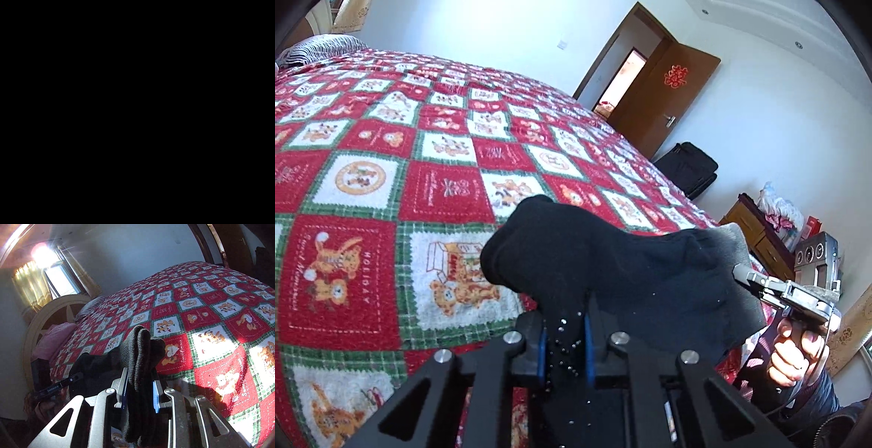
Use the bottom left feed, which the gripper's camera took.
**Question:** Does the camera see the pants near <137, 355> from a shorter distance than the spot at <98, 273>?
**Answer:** yes

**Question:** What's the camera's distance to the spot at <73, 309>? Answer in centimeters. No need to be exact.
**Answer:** 139 centimeters

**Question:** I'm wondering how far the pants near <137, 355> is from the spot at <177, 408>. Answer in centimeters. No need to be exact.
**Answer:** 7 centimeters

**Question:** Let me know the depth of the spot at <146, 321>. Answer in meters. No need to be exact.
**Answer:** 0.35 meters

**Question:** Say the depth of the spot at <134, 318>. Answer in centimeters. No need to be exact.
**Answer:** 42 centimeters

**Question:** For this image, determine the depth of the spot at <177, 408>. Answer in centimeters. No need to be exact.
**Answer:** 6 centimeters

